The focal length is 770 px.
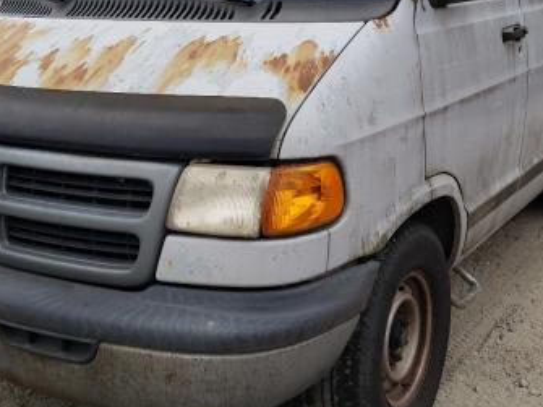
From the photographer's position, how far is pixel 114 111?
2.23 meters

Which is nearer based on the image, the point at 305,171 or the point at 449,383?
the point at 305,171

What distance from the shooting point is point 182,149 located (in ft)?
7.04

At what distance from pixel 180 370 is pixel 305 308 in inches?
15.2

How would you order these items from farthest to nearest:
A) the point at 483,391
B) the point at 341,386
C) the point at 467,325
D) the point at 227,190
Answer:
the point at 467,325
the point at 483,391
the point at 341,386
the point at 227,190

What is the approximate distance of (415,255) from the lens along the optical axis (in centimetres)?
275

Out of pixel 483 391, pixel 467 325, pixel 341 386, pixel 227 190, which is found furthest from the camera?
pixel 467 325

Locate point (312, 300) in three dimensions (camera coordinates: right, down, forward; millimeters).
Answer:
(115, 276, 2254)

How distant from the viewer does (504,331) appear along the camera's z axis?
3.95m

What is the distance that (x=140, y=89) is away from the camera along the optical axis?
232 cm

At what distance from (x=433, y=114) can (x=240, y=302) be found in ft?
3.53

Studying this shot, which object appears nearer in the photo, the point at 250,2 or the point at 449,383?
the point at 250,2

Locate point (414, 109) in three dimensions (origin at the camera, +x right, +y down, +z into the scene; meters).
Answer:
(0.49, -0.32, 2.65)

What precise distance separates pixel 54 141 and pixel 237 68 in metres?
0.59

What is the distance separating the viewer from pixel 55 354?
2.29 metres

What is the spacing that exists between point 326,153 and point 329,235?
0.24 m

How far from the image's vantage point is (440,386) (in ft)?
11.1

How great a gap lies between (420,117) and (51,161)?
1261 mm

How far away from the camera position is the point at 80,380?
228 cm

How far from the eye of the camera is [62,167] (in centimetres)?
225

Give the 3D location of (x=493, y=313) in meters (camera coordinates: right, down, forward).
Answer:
(1.16, 0.57, 4.15)

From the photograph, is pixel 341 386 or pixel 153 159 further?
pixel 341 386

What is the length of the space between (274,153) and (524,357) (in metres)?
2.11
